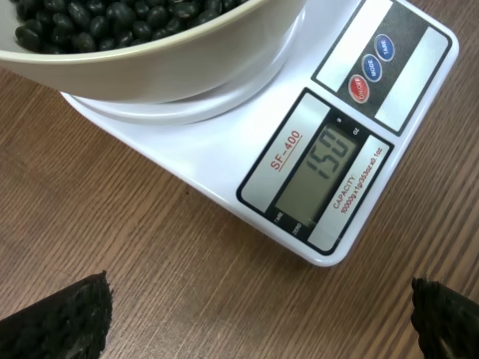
To centre the red button seen at 358,86 by extending the frame, which side should I extend, left or right?
(A) left
(B) right
Answer: B
Trimming the image upward from its lower edge, which of the display or the red button seen at 358,86 is the last to be trimmed off?
(A) the display
(B) the red button
Answer: B
Suppose the image is rotated 180 degrees. Which of the display or the red button seen at 358,86 would end up nearer the bottom edge?
(A) the red button
(B) the display
Answer: A
